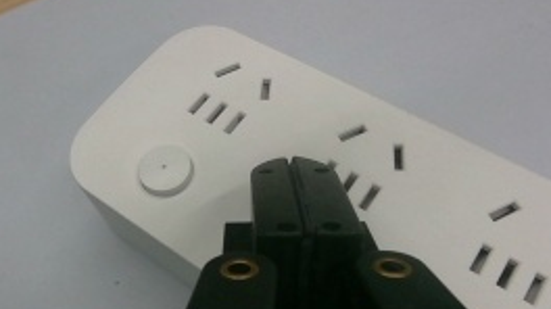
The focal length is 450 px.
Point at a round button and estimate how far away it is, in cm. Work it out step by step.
Location: (163, 168)
Edges: (138, 171), (190, 171)
Span in pixels = 190 - 138 = 52 px
Physical span ≈ 1.4 cm
Distance from the camera = focal length · physical span / span in pixels = 450 · 1.4 / 52 = 12.1 cm
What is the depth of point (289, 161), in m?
0.118
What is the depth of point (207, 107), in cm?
12.8
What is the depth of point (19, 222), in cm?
15.4
